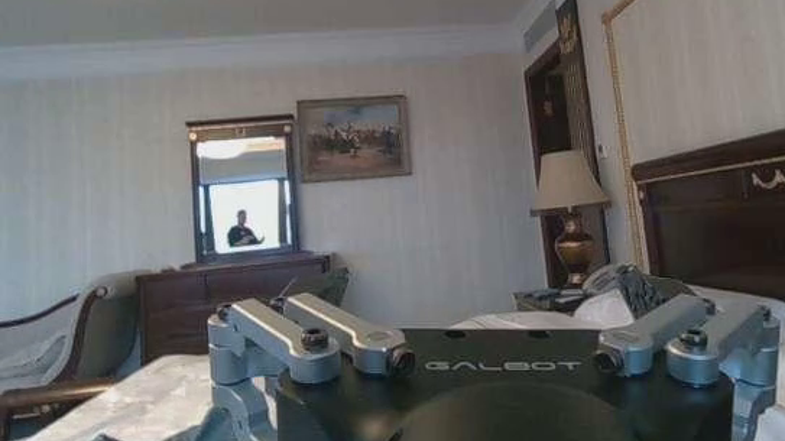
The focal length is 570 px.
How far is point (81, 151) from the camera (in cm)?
386.0
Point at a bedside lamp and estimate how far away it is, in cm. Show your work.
Position in the image: (567, 188)
Edge pixels: (546, 153), (592, 253)
Span in pixels = √((592 − 546)² + (253 − 153)²) = 110 px
Real span ≈ 57.3 cm
Depth = focal length × real span ÷ span in pixels = 570 × 57.3 ÷ 110 = 296.9 cm
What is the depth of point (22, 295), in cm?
368.2
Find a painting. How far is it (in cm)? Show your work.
Position in the image: (352, 138)
Edge pixels: (299, 141), (406, 135)
Span in pixels = √((406 − 299)² + (141 − 135)²) = 107 px
Real span ≈ 77.4 cm
Depth = focal length × real span ÷ span in pixels = 570 × 77.4 ÷ 107 = 412.3 cm
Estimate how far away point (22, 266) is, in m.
3.71
